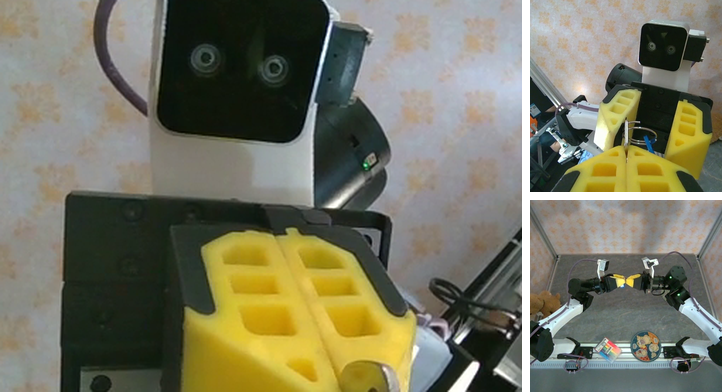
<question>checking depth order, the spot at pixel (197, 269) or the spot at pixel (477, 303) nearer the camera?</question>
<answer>The spot at pixel (197, 269)</answer>
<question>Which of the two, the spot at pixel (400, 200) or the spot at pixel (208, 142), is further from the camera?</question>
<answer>The spot at pixel (400, 200)</answer>
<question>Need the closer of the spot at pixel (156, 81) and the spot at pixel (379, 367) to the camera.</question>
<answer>The spot at pixel (379, 367)</answer>
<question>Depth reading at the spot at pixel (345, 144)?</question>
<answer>About 24.3 centimetres</answer>
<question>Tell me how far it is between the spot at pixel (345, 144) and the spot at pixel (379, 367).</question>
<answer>About 16.2 centimetres</answer>
